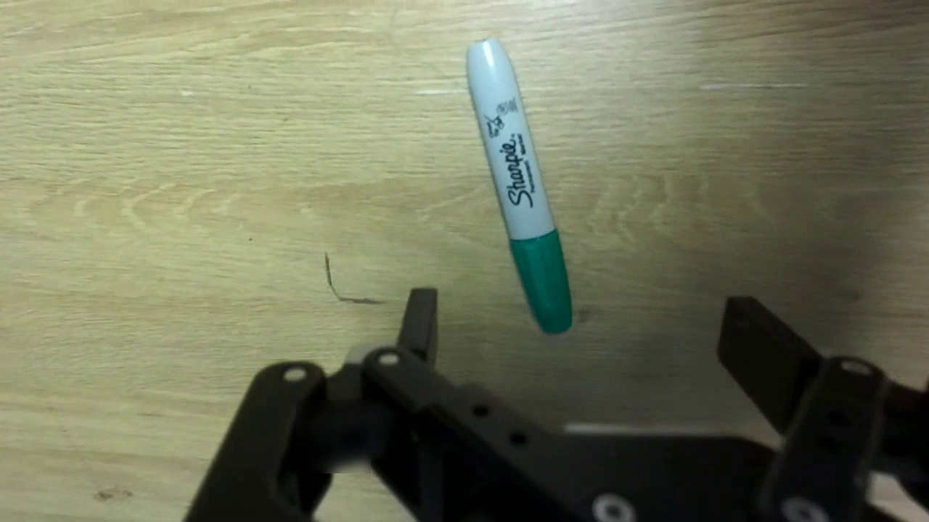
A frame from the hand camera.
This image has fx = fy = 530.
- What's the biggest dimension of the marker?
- about 0.144 metres
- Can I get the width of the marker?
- about 0.021 metres
